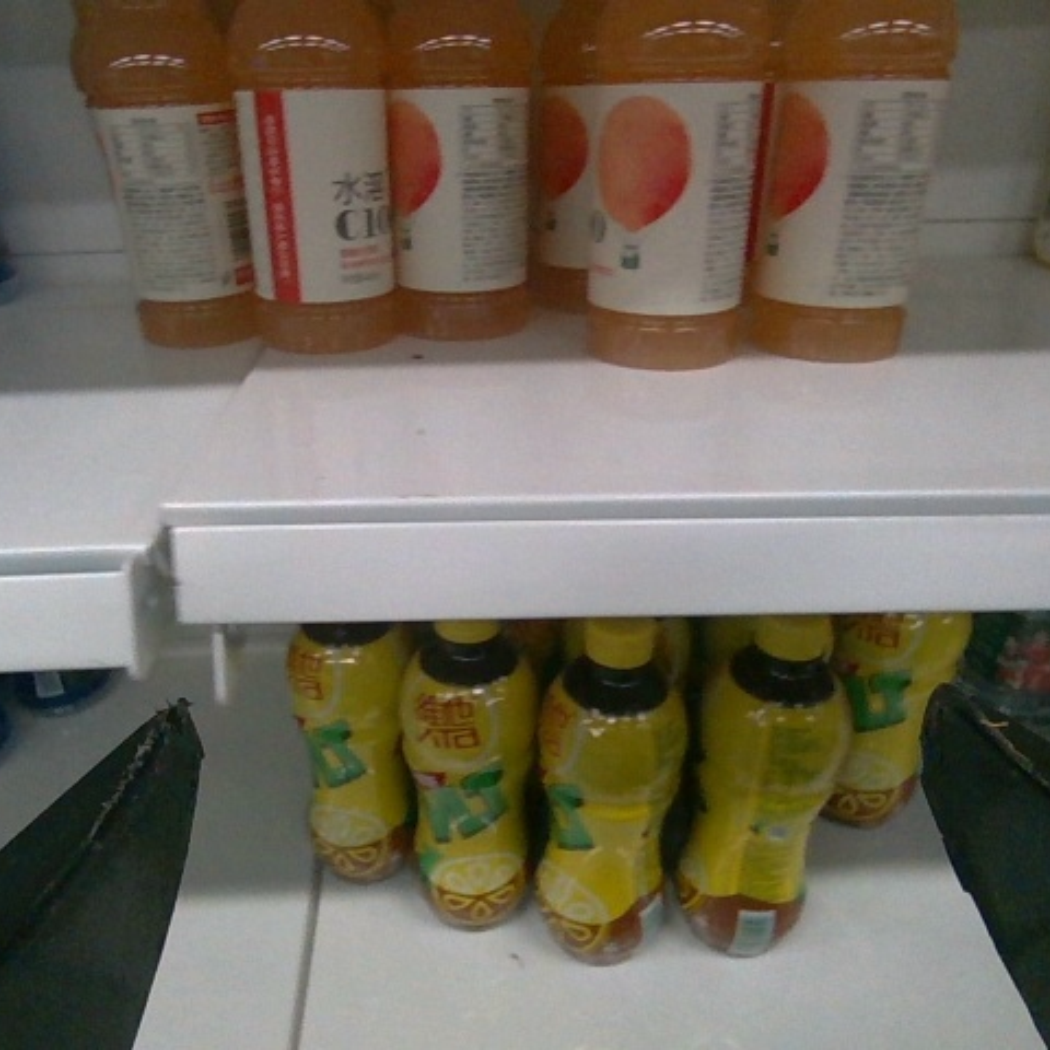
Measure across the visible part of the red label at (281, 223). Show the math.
Real span: about 8.0 cm
Edge pixels: (268, 94), (289, 300)
Span in pixels = sqrt((289 - 268)^2 + (300 - 94)^2) = 207 px
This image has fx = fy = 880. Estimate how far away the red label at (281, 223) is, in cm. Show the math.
Depth = focal length * real span / span in pixels = 880 * 8.0 / 207 = 34.0 cm
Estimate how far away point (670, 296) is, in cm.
34.1
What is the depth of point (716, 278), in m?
0.340
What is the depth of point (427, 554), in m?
0.269
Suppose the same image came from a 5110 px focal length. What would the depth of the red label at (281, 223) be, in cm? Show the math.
Depth = focal length * real span / span in pixels = 5110 * 8.0 / 207 = 197.5 cm
